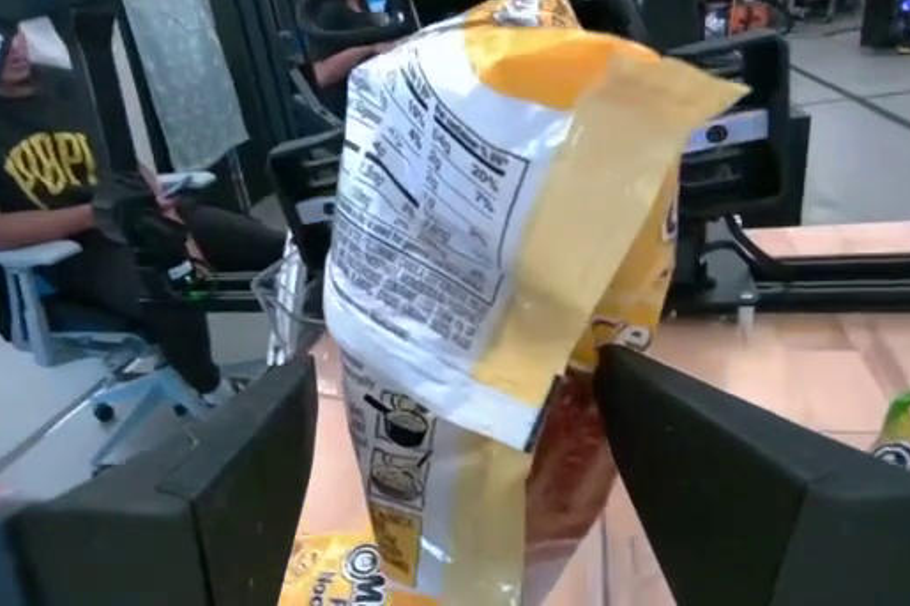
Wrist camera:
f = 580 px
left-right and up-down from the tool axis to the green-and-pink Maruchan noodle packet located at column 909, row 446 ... Right 16.8 cm / down 6.8 cm.
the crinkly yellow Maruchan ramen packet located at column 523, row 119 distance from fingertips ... 5.2 cm.
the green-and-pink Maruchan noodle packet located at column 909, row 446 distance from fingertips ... 19.6 cm.
